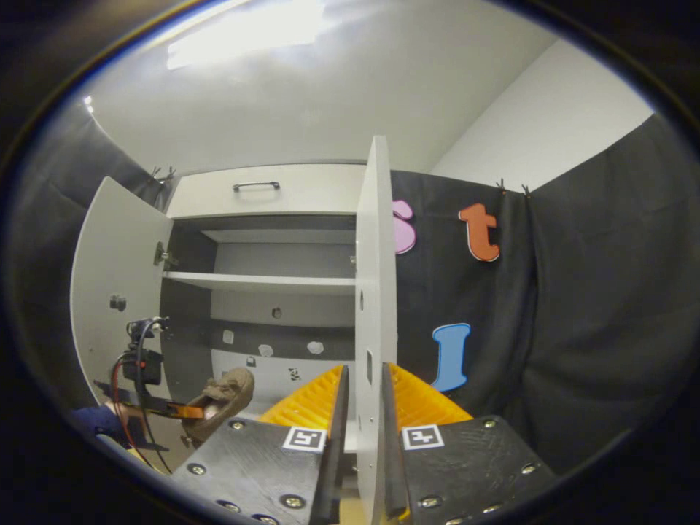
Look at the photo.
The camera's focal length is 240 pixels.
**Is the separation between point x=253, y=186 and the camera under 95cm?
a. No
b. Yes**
b.

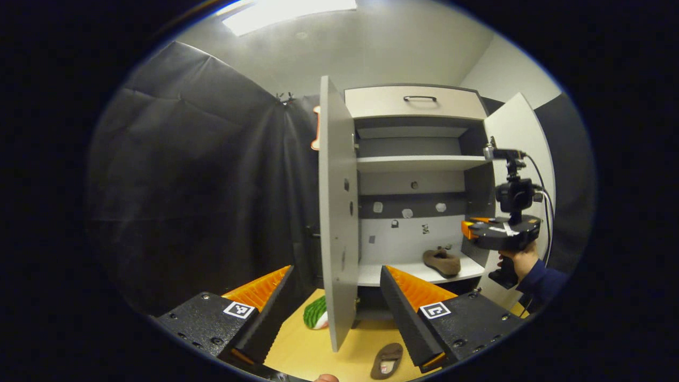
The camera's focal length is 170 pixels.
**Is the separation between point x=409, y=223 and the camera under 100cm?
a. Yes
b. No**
a.

